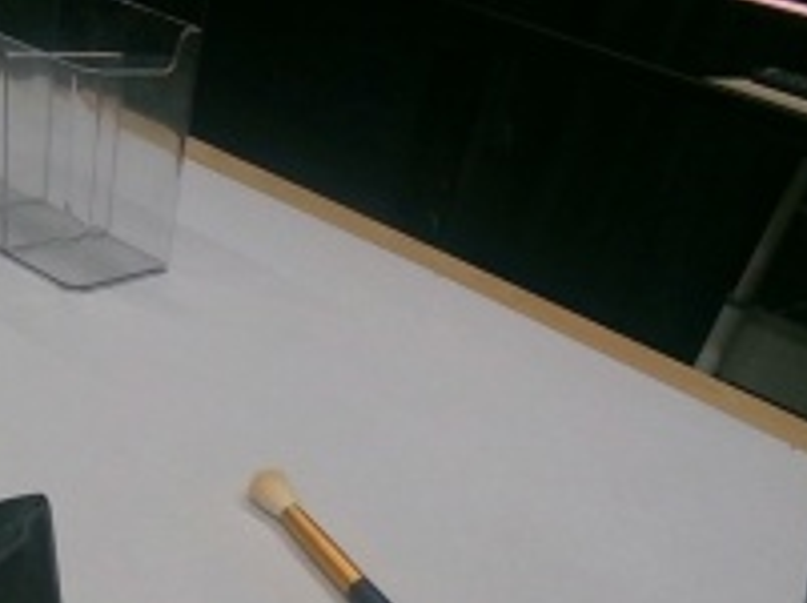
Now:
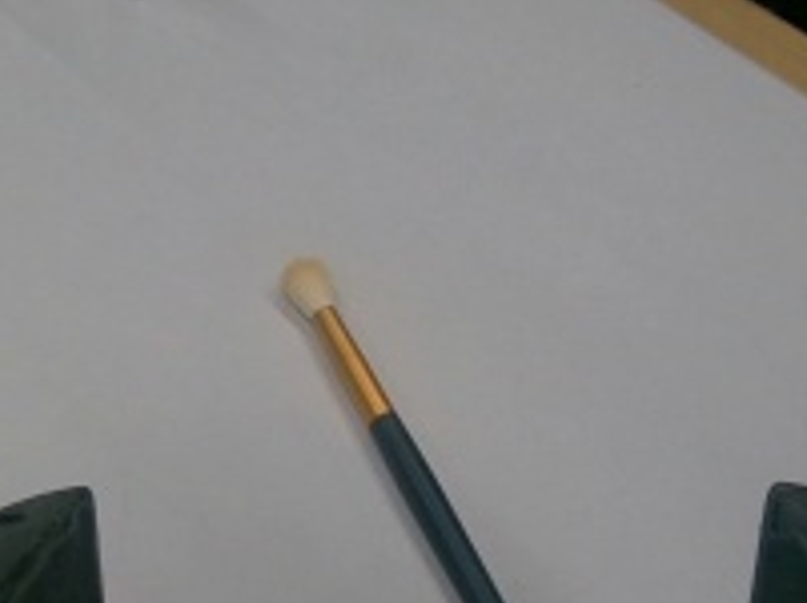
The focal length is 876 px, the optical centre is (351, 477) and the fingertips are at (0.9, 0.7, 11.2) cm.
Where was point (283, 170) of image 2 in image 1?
[229, 410]
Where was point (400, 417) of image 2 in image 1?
[373, 583]
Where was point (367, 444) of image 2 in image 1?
out of view
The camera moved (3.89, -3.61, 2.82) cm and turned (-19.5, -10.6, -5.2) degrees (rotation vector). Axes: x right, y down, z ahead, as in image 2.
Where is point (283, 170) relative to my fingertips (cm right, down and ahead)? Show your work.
Same point in image 1: (229, 410)
Lens distortion: small
With the camera's turn undone = (229, 410) rotated by (19.5, 10.6, 5.2) degrees = (411, 86)
Parallax in x = 411 - 283 = 128 px
Pixels from centre = 411 - 351 = 60 px
Depth = (focal length * move right - pixels from centre * move ahead) / parallax = (876 * 3.89 - 60 * 2.82) / 128 = (3407.64 - 169.2) / 128 = 3238.44 / 128 = 25.3 cm
Right of the camera = (x - centre x) * depth / focal length = (283 - 351) * 25.3 / 876 = -2.0 cm
Down from the camera = (y - centre y) * depth / focal length = (170 - 477) * 25.3 / 876 = -8.9 cm
Offset = (right, down, depth) - fingertips = (-2.0, -8.9, 25.3) - (0.9, 0.7, 11.2) = (-2.9, -9.6, 14.1) cm
Would closing now pinch that exact spot? no
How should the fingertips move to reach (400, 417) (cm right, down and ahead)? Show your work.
Same point in image 1: (373, 583)
Lens distortion: small
With the camera's turn undone = (373, 583) rotated by (19.5, 10.6, 5.2) degrees = (545, 289)
Parallax in x = 545 - 400 = 145 px
Pixels from centre = 545 - 351 = 194 px
Depth = (focal length * move right - pixels from centre * move ahead) / parallax = (876 * 3.89 - 194 * 2.82) / 145 = (3407.64 - 547.08) / 145 = 2860.56 / 145 = 19.7 cm
Right of the camera = (x - centre x) * depth / focal length = (400 - 351) * 19.7 / 876 = 1.1 cm
Down from the camera = (y - centre y) * depth / focal length = (417 - 477) * 19.7 / 876 = -1.3 cm
Offset = (right, down, depth) - fingertips = (1.1, -1.3, 19.7) - (0.9, 0.7, 11.2) = (0.2, -2.0, 8.5) cm
Would closing now pinch that exact spot? no
